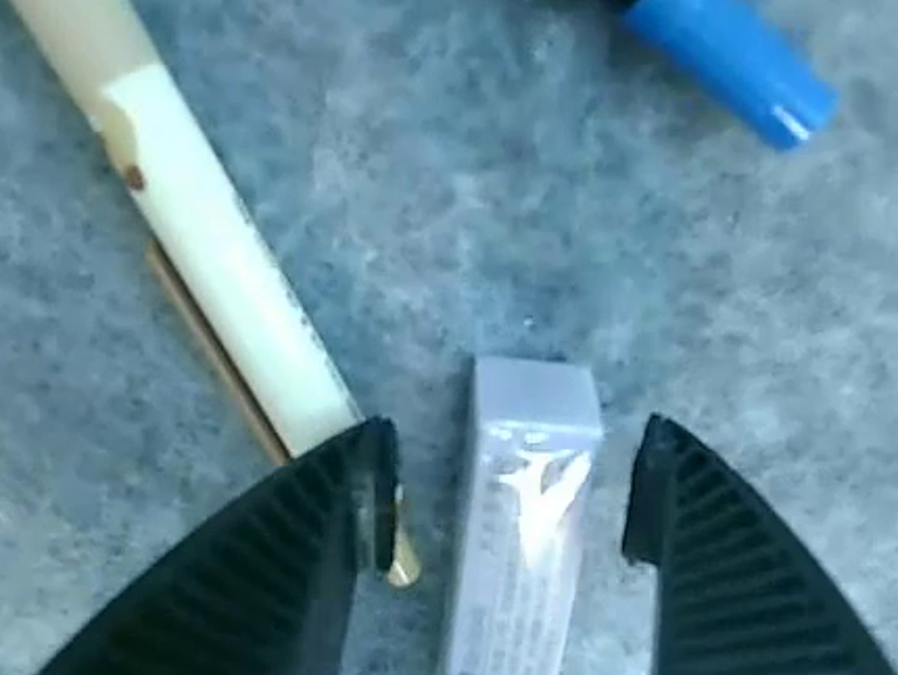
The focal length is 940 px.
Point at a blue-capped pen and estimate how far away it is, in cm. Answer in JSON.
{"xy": [692, 26], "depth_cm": 10.3}
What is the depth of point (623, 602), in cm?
14.7
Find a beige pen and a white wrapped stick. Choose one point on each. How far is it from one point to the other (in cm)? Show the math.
Beige pen: pixel (107, 78), depth ~ 10.7 cm
White wrapped stick: pixel (518, 538), depth ~ 12.2 cm
Offset across the image ~ 7.4 cm
Depth offset = 12.2 - 10.7 = 1.5 cm
Distance = sqrt(offset across the image**2 + depth offset**2) = sqrt(7.4**2 + 1.5**2) = 7.6 cm
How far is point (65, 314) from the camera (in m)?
0.13
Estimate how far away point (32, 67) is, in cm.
11.6
